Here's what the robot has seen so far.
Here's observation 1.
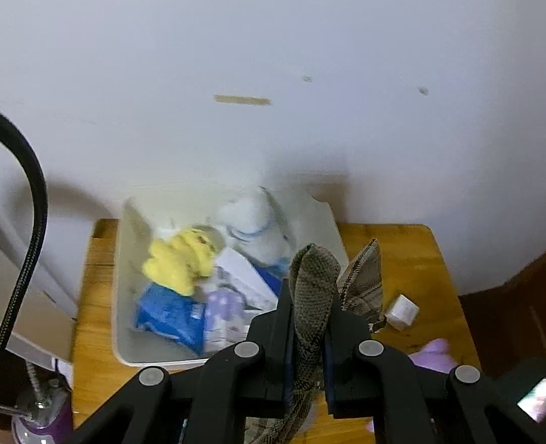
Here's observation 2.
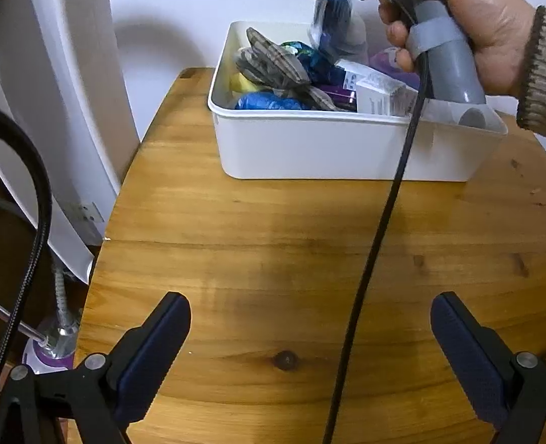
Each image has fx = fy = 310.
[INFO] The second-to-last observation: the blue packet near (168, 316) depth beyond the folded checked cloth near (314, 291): 253 millimetres.
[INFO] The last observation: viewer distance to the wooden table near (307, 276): 234 millimetres.
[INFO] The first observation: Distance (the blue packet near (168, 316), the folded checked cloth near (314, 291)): 304 millimetres.
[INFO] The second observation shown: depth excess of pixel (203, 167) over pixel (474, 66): 165 millimetres.
